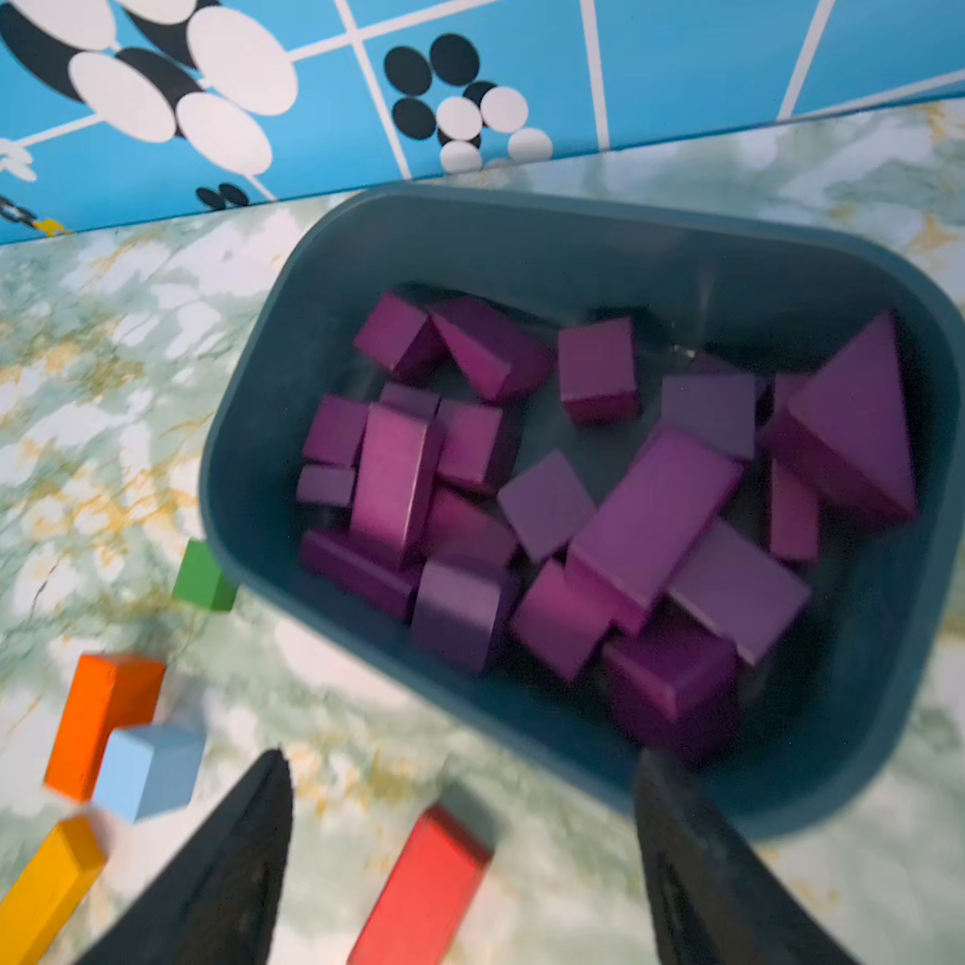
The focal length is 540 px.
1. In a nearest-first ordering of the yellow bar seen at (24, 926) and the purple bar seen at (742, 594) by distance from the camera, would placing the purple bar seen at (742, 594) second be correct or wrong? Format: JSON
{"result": "wrong"}
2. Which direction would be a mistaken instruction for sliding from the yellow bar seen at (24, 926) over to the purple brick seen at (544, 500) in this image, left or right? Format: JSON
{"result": "left"}
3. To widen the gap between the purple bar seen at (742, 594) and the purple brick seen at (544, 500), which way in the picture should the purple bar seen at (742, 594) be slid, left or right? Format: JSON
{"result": "right"}
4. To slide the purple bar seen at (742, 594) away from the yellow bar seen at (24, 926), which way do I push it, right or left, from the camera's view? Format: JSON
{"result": "right"}
